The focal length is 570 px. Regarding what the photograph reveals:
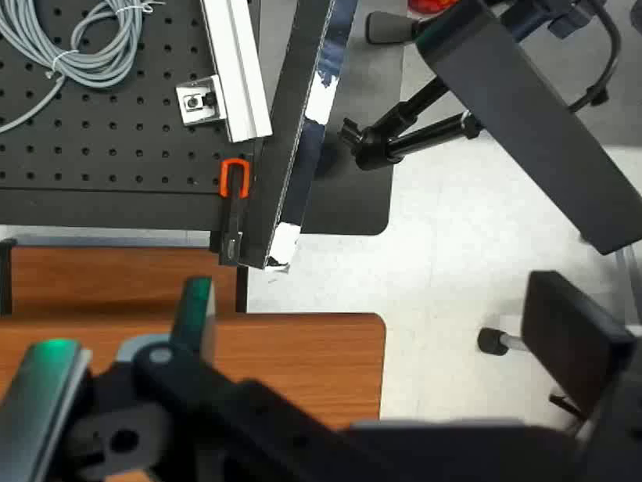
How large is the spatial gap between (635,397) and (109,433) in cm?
9.3

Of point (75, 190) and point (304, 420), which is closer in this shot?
point (304, 420)

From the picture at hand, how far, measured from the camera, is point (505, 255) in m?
1.476

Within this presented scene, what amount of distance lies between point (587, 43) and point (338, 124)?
43.70 inches

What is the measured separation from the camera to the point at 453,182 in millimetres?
1417

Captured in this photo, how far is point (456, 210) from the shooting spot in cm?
143.0

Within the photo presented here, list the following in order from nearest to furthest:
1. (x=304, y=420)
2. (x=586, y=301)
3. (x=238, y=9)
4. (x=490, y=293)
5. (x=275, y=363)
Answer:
(x=304, y=420) → (x=586, y=301) → (x=238, y=9) → (x=275, y=363) → (x=490, y=293)

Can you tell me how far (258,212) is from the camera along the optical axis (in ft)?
1.786

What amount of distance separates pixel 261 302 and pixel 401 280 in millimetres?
347

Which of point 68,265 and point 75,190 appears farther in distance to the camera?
point 68,265

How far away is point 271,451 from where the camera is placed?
81 millimetres

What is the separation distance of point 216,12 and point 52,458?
0.483 metres

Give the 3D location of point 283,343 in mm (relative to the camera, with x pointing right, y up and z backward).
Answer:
(-39, -104, -583)

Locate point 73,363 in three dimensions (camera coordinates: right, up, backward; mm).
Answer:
(-47, -23, -105)

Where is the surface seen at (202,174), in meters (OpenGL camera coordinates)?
(-0.114, 0.063, -0.542)

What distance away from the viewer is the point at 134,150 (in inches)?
20.51

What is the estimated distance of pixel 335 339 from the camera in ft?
1.958

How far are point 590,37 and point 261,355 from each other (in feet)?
4.135

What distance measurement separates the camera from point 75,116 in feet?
1.652

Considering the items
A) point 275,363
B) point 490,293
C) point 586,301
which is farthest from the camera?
point 490,293

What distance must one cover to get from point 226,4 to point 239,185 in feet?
0.539

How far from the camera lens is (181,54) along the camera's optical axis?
519 millimetres

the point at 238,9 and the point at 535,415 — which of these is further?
the point at 535,415
